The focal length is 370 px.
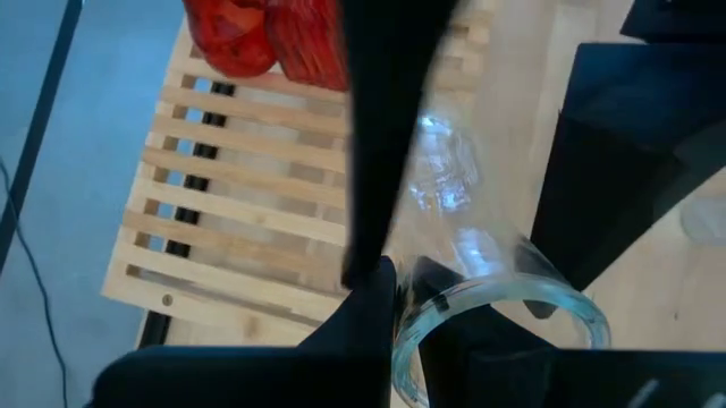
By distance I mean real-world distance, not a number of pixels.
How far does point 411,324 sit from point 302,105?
0.245 m

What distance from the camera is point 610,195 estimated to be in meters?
0.082

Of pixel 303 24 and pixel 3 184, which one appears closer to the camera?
pixel 303 24

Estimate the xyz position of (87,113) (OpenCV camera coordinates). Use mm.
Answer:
(-1107, -374, 1445)

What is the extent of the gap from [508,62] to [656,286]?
0.307 m

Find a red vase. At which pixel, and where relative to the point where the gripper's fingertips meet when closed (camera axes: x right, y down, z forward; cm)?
(277, 43), offset (-7.1, -13.2, 14.1)

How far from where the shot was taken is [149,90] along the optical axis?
1.429 meters

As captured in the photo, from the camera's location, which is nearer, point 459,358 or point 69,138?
point 459,358

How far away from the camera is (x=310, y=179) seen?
286 millimetres

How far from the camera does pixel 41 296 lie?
1371 millimetres

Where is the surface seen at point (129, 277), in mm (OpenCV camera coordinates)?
(-187, 55, 289)

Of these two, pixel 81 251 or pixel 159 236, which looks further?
pixel 81 251

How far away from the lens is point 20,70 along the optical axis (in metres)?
1.501

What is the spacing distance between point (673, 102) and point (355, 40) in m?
0.069

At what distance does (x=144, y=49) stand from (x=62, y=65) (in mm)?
358

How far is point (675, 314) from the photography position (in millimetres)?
399

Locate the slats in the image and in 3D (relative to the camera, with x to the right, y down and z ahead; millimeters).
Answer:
[229,212], at (-106, 4, 285)

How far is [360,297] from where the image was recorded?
0.076 m

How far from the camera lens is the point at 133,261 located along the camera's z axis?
290 mm
